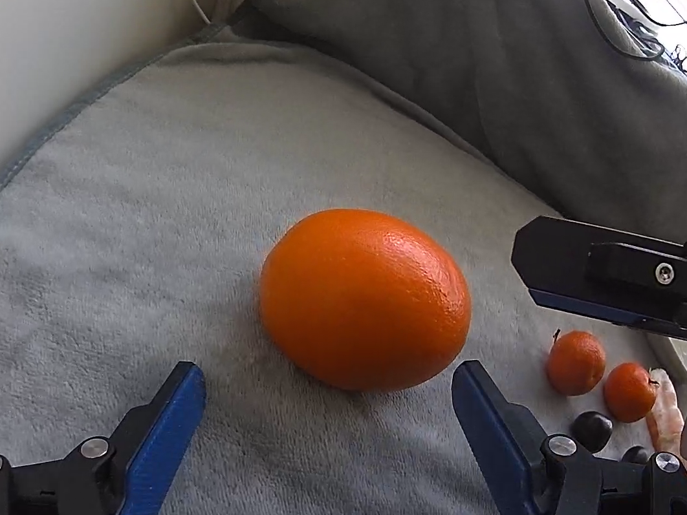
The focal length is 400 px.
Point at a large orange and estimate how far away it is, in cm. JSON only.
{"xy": [365, 302], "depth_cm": 11.2}
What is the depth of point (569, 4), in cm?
20.5
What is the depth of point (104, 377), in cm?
10.8
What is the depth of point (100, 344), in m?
0.11
